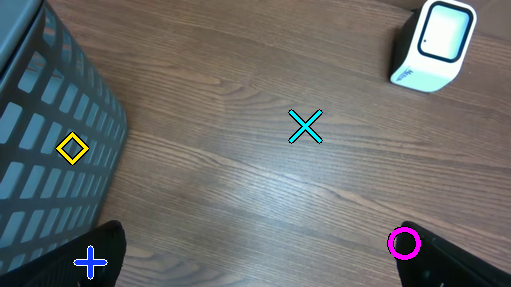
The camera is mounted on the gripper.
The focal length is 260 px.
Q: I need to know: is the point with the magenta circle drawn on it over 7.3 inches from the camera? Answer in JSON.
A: {"result": false}
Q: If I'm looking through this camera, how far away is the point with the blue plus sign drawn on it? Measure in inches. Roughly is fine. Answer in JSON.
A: {"result_in": 3}
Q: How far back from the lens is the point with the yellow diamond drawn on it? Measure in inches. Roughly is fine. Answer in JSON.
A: {"result_in": 10}
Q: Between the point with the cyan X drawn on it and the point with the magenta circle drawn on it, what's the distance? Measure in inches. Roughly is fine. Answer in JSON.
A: {"result_in": 14}
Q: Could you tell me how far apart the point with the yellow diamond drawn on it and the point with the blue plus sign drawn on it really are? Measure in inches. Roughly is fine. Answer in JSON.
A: {"result_in": 9}
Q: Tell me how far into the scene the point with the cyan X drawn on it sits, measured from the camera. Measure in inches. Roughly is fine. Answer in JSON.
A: {"result_in": 17}
